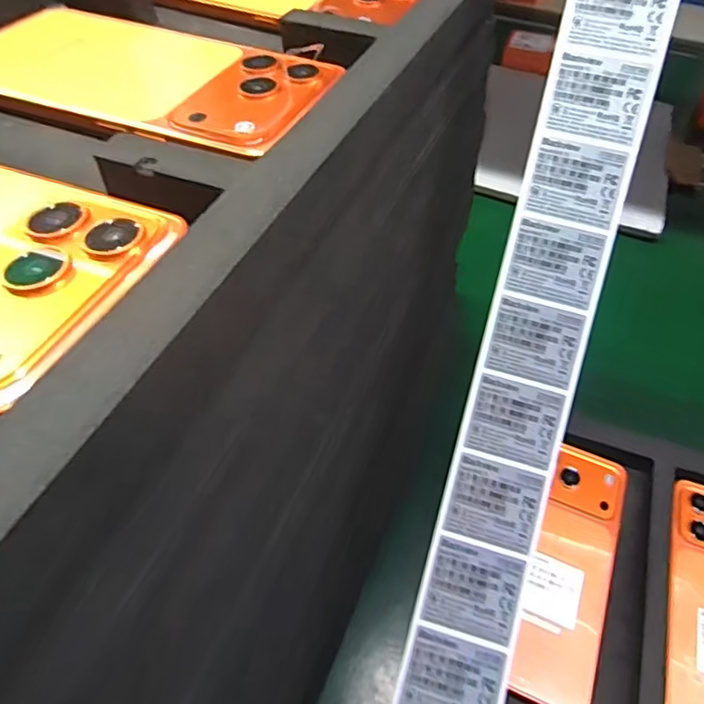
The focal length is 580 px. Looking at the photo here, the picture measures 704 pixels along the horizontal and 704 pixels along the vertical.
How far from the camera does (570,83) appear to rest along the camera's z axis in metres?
0.23

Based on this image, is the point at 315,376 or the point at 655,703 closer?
the point at 315,376

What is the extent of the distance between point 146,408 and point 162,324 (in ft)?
0.06

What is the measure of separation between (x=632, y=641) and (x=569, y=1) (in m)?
0.36

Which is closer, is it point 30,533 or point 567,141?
point 30,533

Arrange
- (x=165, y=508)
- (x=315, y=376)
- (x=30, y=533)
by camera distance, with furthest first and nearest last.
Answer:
1. (x=315, y=376)
2. (x=165, y=508)
3. (x=30, y=533)

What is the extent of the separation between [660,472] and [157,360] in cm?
39.6

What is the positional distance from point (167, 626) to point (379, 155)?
17.1 centimetres

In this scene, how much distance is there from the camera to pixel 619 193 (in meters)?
0.23

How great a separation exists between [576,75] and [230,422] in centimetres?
19.5

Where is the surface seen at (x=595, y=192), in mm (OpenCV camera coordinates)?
(107, -70, 234)

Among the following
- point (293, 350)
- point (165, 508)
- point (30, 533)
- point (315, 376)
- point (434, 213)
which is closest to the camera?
point (30, 533)

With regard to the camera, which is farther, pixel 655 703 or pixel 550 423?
pixel 655 703

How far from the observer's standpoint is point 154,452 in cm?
15.0

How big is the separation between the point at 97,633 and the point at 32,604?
3.0 centimetres

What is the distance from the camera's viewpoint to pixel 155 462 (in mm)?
153

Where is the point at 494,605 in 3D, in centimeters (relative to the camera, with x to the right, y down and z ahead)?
(6.4, 10.8, 26.4)

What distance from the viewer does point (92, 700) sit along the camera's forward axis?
164mm

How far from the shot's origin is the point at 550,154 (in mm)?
237

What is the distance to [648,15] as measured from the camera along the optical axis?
8.02 inches

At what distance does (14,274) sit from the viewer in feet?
0.57

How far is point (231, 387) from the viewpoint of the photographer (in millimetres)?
174

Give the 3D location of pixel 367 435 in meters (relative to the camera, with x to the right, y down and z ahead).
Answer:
(0.011, 0.044, 0.337)
